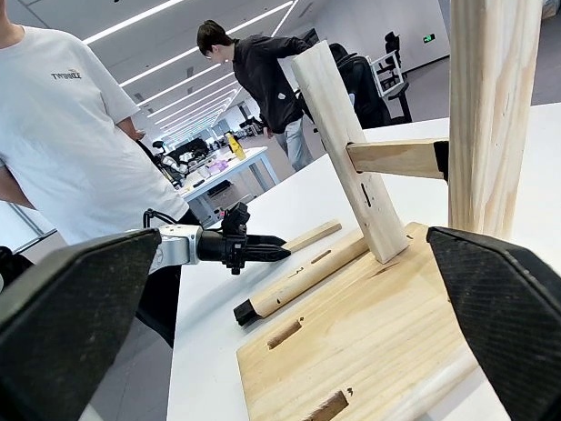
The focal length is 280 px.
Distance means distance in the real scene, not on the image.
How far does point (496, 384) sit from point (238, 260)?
16.03 inches

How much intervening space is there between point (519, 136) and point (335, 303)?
0.200m

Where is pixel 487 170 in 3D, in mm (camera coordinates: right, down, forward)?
(109, -21, 144)

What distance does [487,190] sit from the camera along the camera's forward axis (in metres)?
0.149

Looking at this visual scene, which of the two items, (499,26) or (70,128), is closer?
(499,26)

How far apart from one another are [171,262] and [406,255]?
34.4 centimetres

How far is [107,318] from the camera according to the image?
7.2 centimetres

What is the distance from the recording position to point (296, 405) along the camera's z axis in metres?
0.202

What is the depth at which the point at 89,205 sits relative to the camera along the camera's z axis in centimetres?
80.5

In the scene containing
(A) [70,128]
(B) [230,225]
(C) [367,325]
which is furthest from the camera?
(A) [70,128]

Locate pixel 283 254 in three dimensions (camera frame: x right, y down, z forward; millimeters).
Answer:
(5, 74, 465)

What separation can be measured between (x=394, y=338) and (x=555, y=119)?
17.89 inches

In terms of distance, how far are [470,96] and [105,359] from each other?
172 mm

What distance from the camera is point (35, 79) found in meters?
0.733

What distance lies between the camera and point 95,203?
808 mm

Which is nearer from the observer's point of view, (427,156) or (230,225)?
(427,156)

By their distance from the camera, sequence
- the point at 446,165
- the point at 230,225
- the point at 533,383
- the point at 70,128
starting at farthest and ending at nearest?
the point at 70,128 → the point at 230,225 → the point at 446,165 → the point at 533,383

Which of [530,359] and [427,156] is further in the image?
[427,156]

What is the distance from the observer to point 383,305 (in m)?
0.244

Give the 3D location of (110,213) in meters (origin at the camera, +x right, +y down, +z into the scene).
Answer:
(-0.501, 0.009, 0.827)

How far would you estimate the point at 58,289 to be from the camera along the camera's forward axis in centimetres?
6.0

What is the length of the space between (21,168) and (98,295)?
3.129 ft

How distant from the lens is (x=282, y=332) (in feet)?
0.910
